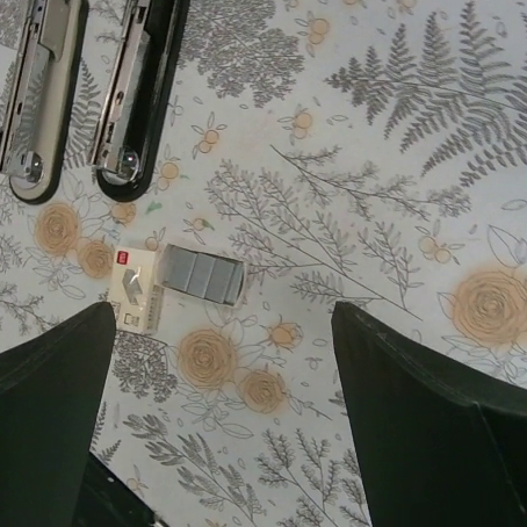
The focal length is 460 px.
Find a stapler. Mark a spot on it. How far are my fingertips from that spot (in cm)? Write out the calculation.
Where the fingertips would meet: pixel (222, 312), depth: about 14.9 cm
Stapler: pixel (135, 108), depth: about 30.1 cm
Forward = object depth - fingertip depth = 30.1 - 14.9 = 15.2 cm
Right of the fingertips: about -5.9 cm
Down from the fingertips: about -11.5 cm
Total distance = sqrt(forward^2 + right^2 + down^2) = sqrt(15.2^2 + (-5.9)^2 + (-11.5)^2) = 20.0 cm
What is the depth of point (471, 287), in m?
0.252
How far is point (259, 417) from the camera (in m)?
0.286
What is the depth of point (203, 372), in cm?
29.9
